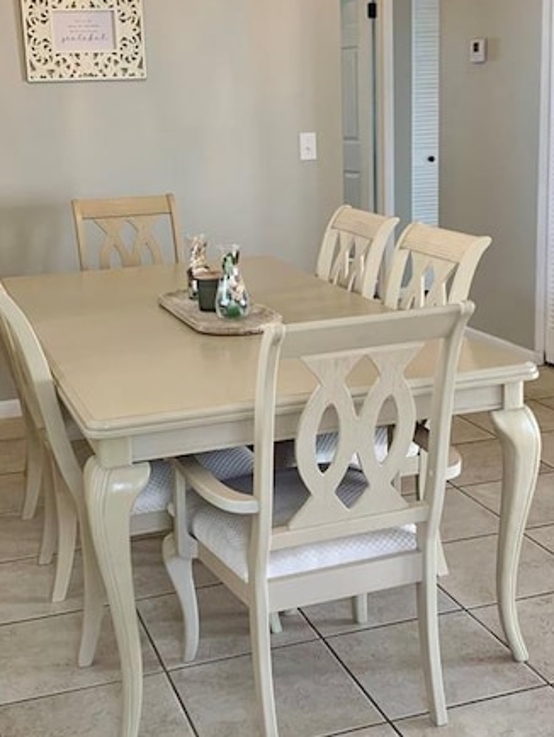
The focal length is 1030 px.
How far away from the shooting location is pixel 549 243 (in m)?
4.87

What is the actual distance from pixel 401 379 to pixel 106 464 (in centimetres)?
61

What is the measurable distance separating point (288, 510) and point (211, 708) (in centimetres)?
51

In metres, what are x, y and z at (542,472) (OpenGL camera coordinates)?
(0.95, -0.37, -3.72)

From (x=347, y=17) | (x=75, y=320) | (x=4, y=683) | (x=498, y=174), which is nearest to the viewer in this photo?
(x=4, y=683)

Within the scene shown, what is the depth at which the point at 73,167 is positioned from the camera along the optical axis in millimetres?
4333

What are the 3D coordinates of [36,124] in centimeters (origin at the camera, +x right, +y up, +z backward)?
(-100, 102, -425)

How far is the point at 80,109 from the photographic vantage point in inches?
169

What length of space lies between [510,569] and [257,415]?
89cm

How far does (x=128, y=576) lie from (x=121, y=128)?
2673 millimetres

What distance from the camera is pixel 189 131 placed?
14.6ft

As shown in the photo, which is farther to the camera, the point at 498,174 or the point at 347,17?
the point at 347,17

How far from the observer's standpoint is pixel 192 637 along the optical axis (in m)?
2.53

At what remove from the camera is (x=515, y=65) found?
4886mm

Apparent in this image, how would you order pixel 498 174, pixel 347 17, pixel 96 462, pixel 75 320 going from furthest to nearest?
pixel 347 17
pixel 498 174
pixel 75 320
pixel 96 462

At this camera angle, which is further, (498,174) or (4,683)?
(498,174)

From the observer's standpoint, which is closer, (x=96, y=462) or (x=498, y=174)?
(x=96, y=462)

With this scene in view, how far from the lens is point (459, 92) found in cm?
536

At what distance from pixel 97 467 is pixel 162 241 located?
8.30ft

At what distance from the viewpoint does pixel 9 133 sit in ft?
13.9

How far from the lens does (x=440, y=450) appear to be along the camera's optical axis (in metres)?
2.15

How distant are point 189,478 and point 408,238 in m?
1.11

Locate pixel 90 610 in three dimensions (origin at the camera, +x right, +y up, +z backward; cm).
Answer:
(-45, -59, -250)
